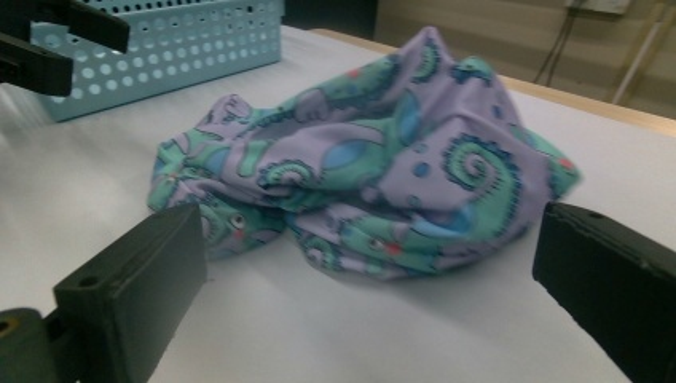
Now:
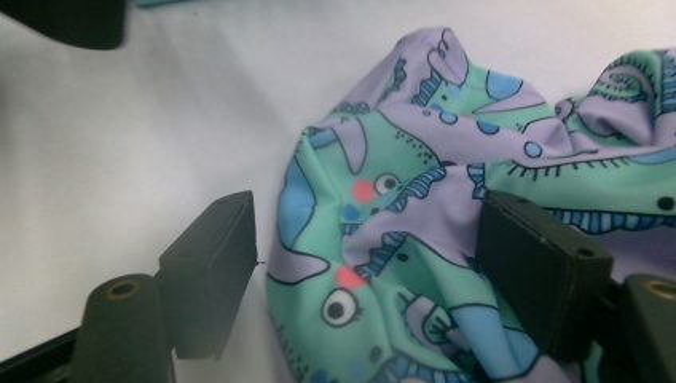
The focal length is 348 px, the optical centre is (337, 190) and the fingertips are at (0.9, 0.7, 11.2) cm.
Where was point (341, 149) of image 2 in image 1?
[177, 145]
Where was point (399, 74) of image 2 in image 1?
[210, 116]
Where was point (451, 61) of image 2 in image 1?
[239, 107]
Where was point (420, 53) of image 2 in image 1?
[220, 106]
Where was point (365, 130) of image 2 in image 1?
[188, 136]
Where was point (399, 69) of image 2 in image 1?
[210, 115]
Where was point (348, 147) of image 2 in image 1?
[180, 144]
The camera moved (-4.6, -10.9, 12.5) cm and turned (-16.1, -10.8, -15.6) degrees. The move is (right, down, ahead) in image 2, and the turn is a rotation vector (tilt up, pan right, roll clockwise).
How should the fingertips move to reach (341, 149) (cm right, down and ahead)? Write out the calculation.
In image 1: (177, 145)
Lens distortion: small
Without the rotation = (177, 145) rotated by (16.1, 10.8, 15.6) degrees = (271, 11)
Parallax in y = 11 − 149 = -138 px
Pixels from centre = 11 − 190 = -179 px
Depth = (focal length × move down − pixels from centre × move ahead) ÷ parallax = (348 × (-10.9) − (-179) × 12.5) ÷ (-138) = (-3793.2 − (-2237.5)) ÷ (-138) = -1555.7 ÷ (-138) = 11.3 cm
Right of the camera = (x − centre x) × depth ÷ focal length = (341 − 337) × 11.3 ÷ 348 = 0.1 cm
Down from the camera = (y − centre y) × depth ÷ focal length = (149 − 190) × 11.3 ÷ 348 = -1.3 cm
Offset = (right, down, depth) − fingertips = (0.1, -1.3, 11.3) − (0.9, 0.7, 11.2) = (-0.8, -2.0, 0.1) cm
Between the fingers? no
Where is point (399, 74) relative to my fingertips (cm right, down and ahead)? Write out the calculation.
In image 1: (210, 116)
Lens distortion: small
Without the rotation = (210, 116) rotated by (16.1, 10.8, 15.6) degrees = (309, -15)
Parallax in x = 309 − 399 = -90 px
Pixels from centre = 309 − 337 = -28 px
Depth = (focal length × move right − pixels from centre × move ahead) ÷ parallax = (348 × (-4.6) − (-28) × 12.5) ÷ (-90) = (-1600.8 − (-350)) ÷ (-90) = -1250.8 ÷ (-90) = 13.9 cm
Right of the camera = (x − centre x) × depth ÷ focal length = (399 − 337) × 13.9 ÷ 348 = 2.5 cm
Down from the camera = (y − centre y) × depth ÷ focal length = (74 − 190) × 13.9 ÷ 348 = -4.6 cm
Offset = (right, down, depth) − fingertips = (2.5, -4.6, 13.9) − (0.9, 0.7, 11.2) = (1.6, -5.3, 2.7) cm
Between the fingers? no
